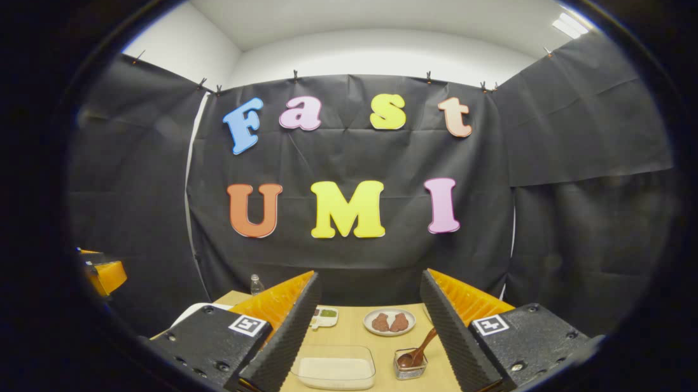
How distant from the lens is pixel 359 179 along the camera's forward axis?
102.4 centimetres

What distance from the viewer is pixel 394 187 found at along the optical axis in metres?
1.007

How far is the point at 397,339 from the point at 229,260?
0.901 m

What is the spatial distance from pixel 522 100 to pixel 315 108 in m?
1.292

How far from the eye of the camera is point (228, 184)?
37.05 inches

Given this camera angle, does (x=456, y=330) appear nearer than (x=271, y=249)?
Yes

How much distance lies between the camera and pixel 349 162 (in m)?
1.033

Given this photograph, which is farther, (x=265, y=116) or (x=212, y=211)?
(x=265, y=116)

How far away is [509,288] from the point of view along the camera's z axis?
771 mm

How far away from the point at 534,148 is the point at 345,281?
1.304 meters

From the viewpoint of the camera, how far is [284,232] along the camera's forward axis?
0.980m

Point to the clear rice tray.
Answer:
[334,367]

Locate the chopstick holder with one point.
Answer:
[409,364]

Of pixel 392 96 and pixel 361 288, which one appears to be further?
pixel 392 96

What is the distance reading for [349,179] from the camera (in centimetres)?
102.6

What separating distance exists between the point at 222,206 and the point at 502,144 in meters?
1.671

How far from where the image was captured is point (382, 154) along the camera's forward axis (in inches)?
40.66

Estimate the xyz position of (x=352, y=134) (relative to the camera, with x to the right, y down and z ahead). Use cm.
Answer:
(1.3, -37.4, 105.1)

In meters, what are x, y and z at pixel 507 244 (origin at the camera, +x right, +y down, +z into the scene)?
(0.880, 0.316, 0.862)
